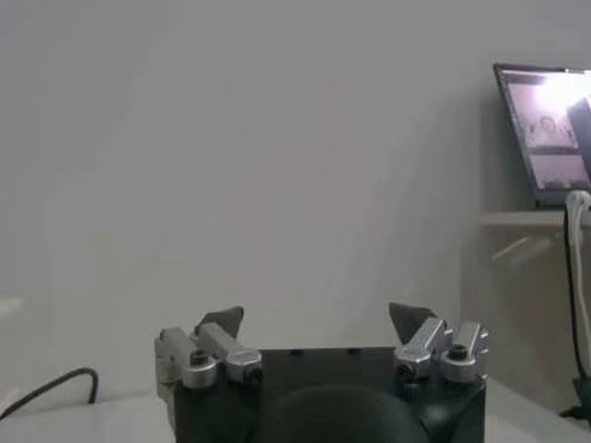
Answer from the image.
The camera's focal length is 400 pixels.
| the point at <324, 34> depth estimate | 55 centimetres |
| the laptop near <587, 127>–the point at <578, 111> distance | 3 centimetres |
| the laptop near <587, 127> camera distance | 60 centimetres |
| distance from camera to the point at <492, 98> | 61 centimetres |
